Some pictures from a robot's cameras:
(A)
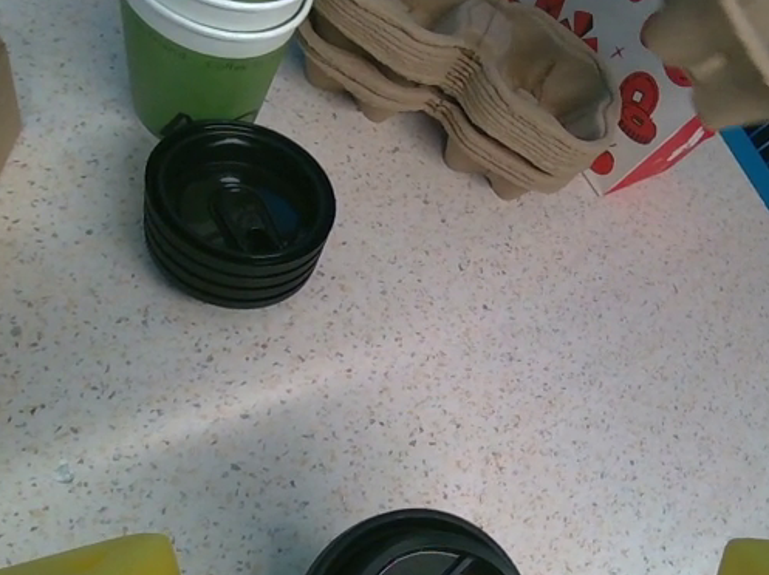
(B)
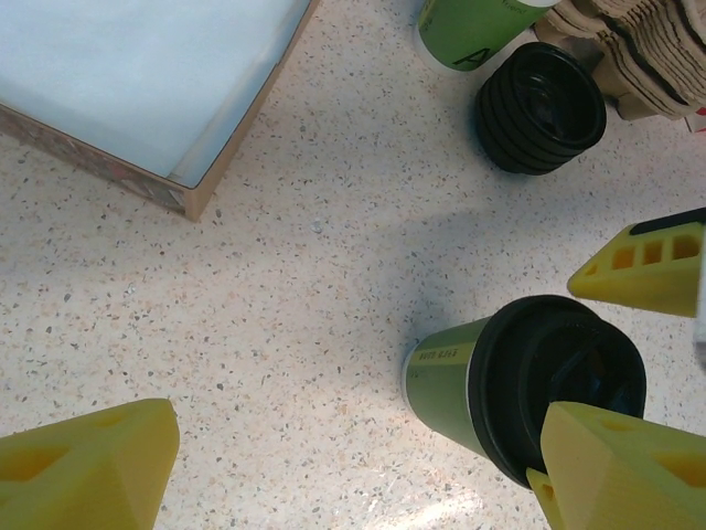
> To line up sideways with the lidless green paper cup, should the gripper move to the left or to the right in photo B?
right
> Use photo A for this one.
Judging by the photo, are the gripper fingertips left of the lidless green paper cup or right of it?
right
